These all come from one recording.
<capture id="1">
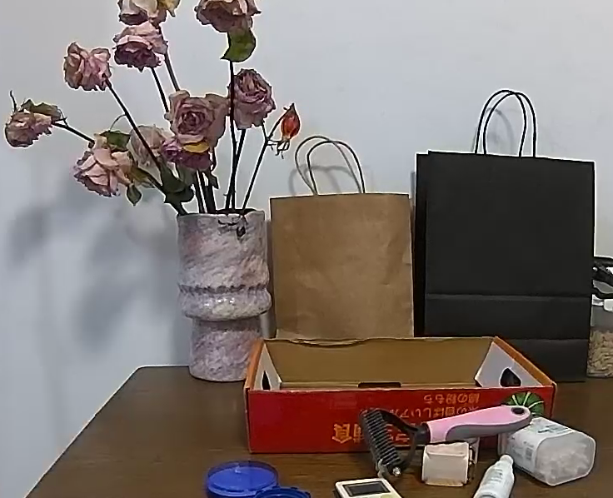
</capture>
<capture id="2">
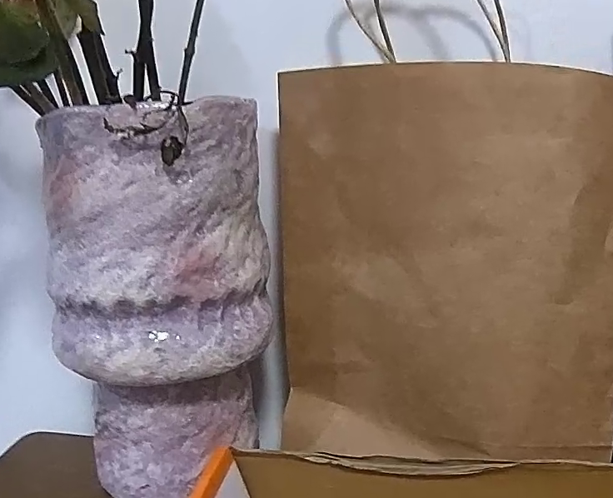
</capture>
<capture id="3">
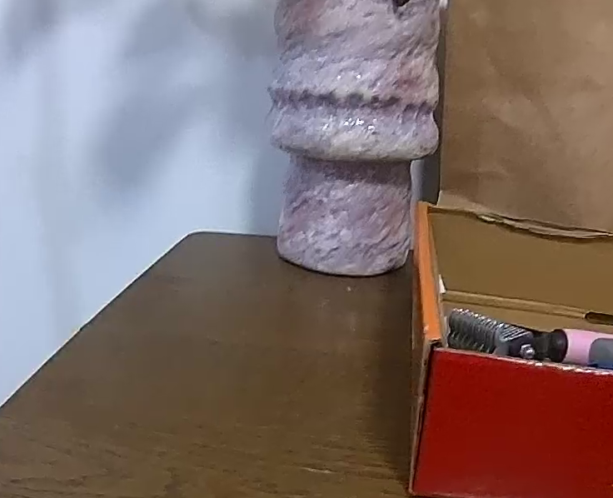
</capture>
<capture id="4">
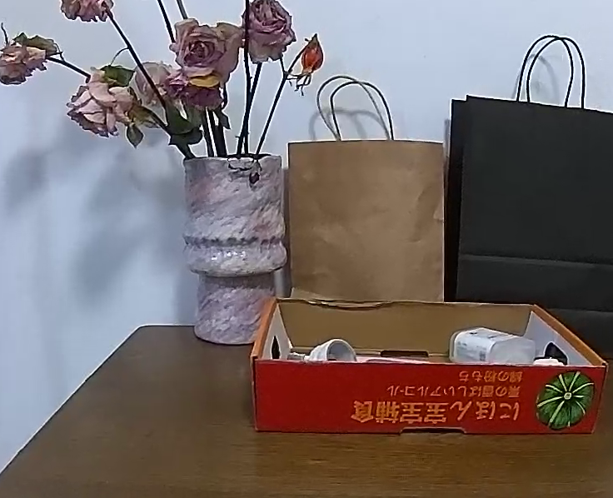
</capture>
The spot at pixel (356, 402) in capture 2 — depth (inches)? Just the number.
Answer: 14.4
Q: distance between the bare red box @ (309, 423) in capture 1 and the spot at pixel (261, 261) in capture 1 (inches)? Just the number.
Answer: 12.5
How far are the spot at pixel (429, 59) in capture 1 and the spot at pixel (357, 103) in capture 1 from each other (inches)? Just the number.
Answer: 5.3
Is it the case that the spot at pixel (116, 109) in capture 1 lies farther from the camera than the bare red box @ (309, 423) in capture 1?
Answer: Yes.
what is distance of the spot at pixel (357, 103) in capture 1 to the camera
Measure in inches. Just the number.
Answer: 37.1
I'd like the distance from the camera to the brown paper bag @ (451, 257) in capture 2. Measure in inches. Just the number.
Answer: 13.3
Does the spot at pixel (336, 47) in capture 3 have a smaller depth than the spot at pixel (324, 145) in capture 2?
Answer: No.
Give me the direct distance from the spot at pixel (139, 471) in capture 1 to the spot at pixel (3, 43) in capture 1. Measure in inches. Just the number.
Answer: 30.5
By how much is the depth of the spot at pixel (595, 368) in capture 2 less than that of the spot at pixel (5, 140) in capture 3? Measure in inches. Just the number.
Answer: 12.1
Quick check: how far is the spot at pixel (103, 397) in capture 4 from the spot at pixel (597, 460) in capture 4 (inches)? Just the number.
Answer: 19.3
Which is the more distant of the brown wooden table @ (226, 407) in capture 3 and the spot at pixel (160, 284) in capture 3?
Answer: spot at pixel (160, 284) in capture 3
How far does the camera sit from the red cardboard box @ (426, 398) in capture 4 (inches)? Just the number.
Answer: 20.8
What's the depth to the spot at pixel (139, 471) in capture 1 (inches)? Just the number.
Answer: 22.5
